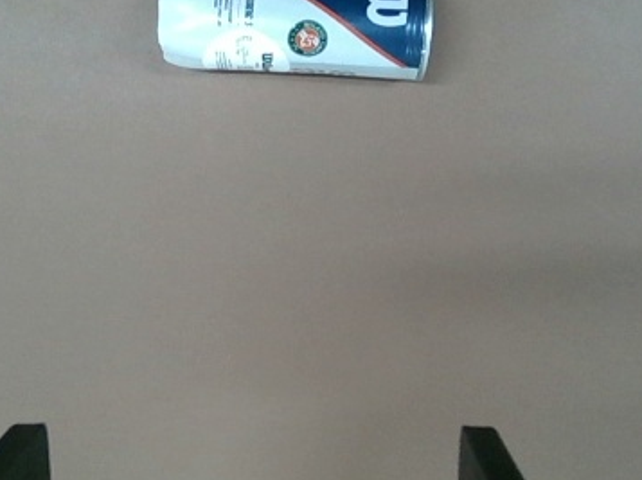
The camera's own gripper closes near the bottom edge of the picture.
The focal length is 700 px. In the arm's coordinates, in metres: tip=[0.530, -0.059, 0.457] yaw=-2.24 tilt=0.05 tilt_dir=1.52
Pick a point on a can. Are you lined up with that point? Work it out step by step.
Can: at (218, 20)
Where the gripper would land: (307, 214)
Gap right in the picture ≈ -0.062 m
Gap up in the picture ≈ 0.160 m
Picture right, in the arm's axes = (cos(yaw), sin(yaw)) = (cos(-2.24), sin(-2.24)) = (-0.620, -0.784)
Picture up, in the arm's axes = (-sin(yaw), cos(yaw)) = (0.784, -0.620)
Move = gap right · picture right + gap up · picture up = -0.062 · (-0.620, -0.784) + 0.160 · (0.784, -0.620) = (0.164, -0.051) m
New position = tip + move = (0.530, -0.059) + (0.164, -0.051) = (0.694, -0.110) m
Length of the move = √(0.164² + (-0.051)²) = 0.172 m
Lined up (within 0.02 m)? 0.172 ≥ 0.02, so no
